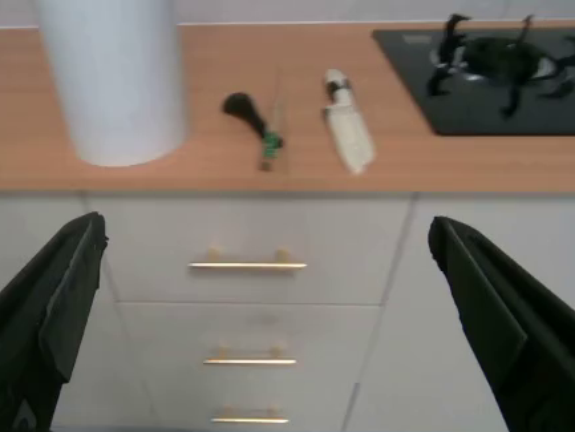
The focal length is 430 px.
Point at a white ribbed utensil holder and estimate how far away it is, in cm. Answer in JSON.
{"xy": [113, 76], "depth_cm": 41.7}
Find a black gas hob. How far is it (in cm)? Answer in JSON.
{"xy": [533, 67], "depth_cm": 62.7}
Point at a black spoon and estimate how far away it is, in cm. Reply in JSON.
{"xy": [246, 110], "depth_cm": 54.5}
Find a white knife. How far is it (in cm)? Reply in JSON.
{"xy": [347, 121], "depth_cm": 53.0}
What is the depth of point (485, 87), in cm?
61.4
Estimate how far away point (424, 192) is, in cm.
48.0
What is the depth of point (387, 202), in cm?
49.3
